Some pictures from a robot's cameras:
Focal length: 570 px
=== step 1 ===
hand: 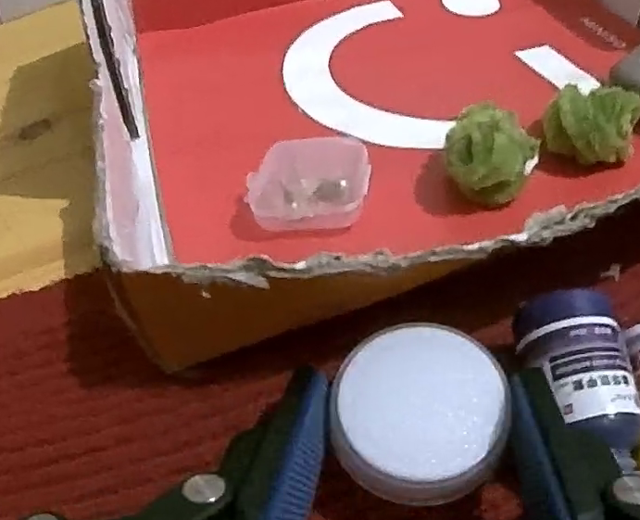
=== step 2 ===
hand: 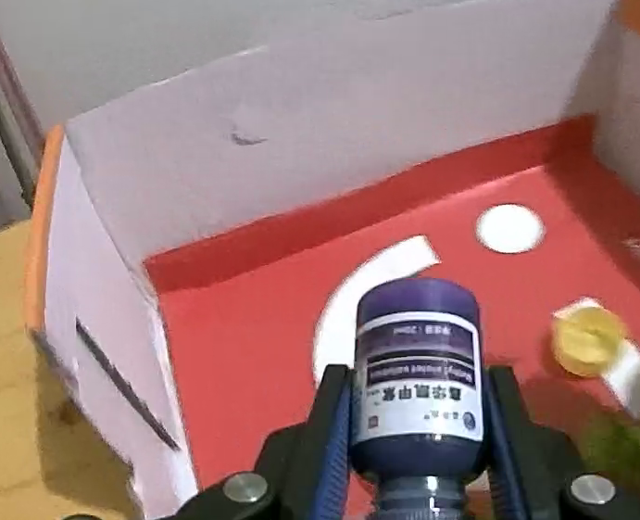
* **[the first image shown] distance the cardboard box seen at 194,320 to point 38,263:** 0.099 meters
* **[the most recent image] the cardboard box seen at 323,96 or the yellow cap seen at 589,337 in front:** the yellow cap
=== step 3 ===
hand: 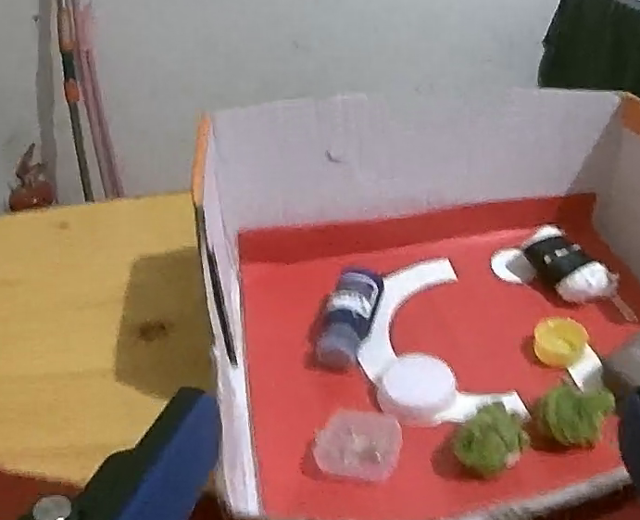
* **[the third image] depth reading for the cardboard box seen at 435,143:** 0.365 meters
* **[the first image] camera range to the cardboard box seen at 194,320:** 0.134 meters
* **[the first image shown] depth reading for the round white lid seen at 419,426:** 0.115 meters
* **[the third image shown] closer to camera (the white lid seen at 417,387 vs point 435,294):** the white lid seen at 417,387
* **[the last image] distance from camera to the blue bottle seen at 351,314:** 0.315 meters
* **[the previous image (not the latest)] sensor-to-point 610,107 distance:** 0.292 meters
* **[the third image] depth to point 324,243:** 0.389 meters
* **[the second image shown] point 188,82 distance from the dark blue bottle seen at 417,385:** 0.182 meters
